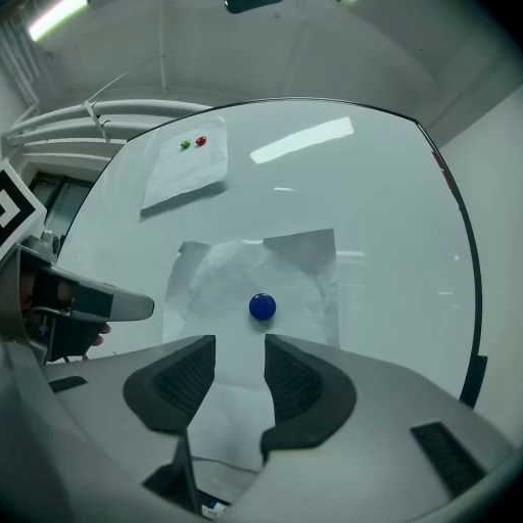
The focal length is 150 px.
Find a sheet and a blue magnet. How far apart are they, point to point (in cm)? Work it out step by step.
Sheet: at (215, 280), depth ≈ 19.3 cm
Blue magnet: at (262, 303), depth ≈ 16.3 cm
Difference in the image plane ≈ 6.0 cm
Depth difference = 19.3 - 16.3 = 3.0 cm
Distance = √(difference in the image plane² + depth difference²) = √(6.0² + 3.0²) = 6.7 cm
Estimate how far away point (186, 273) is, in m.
0.212
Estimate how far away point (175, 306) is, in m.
0.199
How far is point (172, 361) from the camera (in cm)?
6.5
